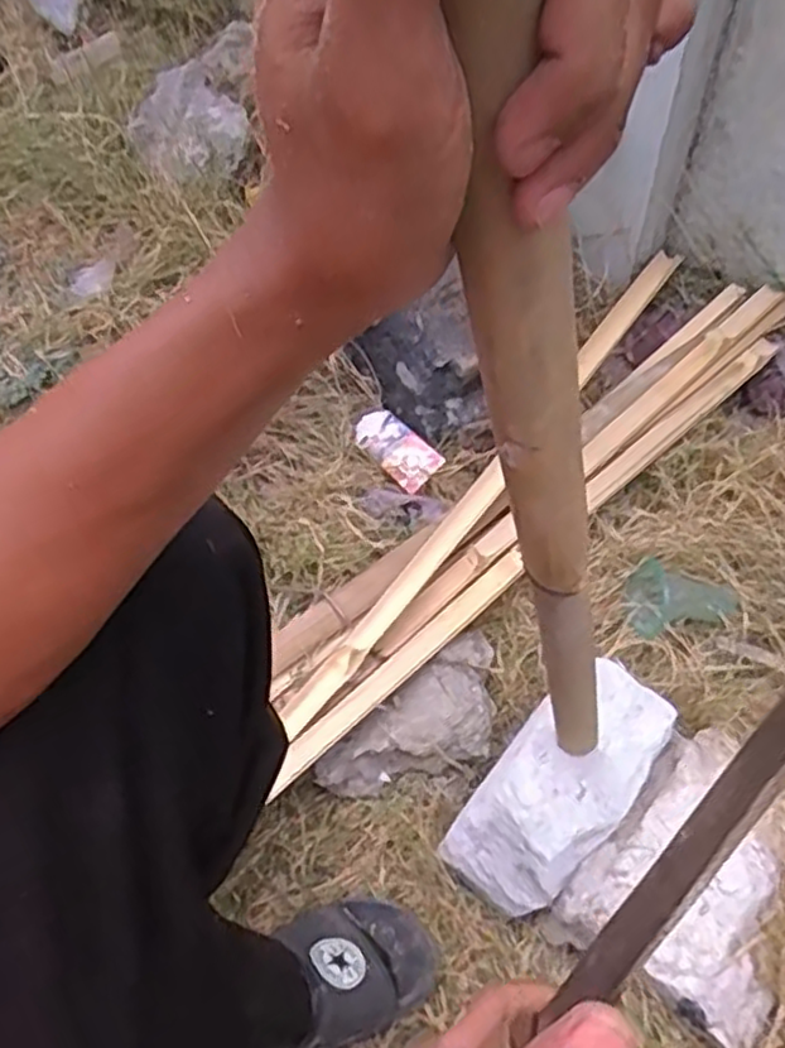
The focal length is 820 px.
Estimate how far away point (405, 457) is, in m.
0.864
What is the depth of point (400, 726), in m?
0.695
